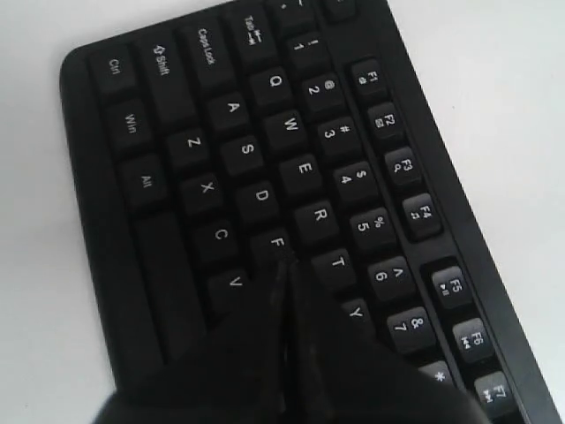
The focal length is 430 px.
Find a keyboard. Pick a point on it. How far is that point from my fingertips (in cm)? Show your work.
Where the fingertips would meet: pixel (287, 316), depth: about 12.0 cm
Keyboard: pixel (242, 132), depth: about 17.1 cm
Ahead = object depth - fingertip depth = 17.1 - 12.0 = 5.1 cm
Right of the fingertips: about -1.7 cm
Down from the fingertips: about -5.8 cm
Total distance = sqrt(ahead^2 + right^2 + down^2) = sqrt(5.1^2 + (-1.7)^2 + (-5.8)^2) = 7.9 cm
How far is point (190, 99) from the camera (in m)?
0.173
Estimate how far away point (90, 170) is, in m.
0.172
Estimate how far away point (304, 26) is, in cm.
17.9
